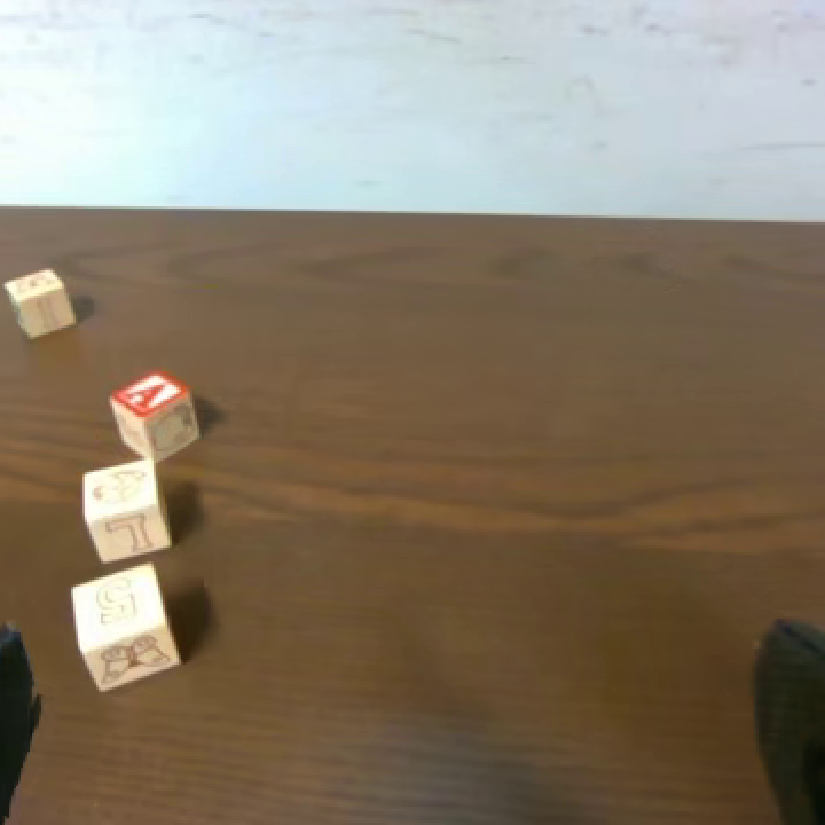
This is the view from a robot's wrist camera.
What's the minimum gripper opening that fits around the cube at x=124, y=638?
That'd be about 3.1 cm.

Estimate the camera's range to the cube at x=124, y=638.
The depth is 26.1 cm.

